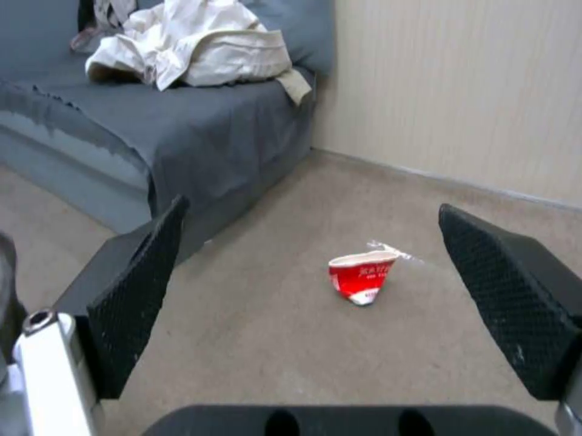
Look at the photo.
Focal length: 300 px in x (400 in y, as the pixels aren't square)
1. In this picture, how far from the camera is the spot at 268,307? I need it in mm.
667
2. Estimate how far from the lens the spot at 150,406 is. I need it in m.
0.514
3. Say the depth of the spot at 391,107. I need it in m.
1.085
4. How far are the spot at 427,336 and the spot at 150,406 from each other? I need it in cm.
52.8
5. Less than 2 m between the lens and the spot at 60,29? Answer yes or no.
yes
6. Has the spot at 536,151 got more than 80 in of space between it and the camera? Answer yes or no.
no
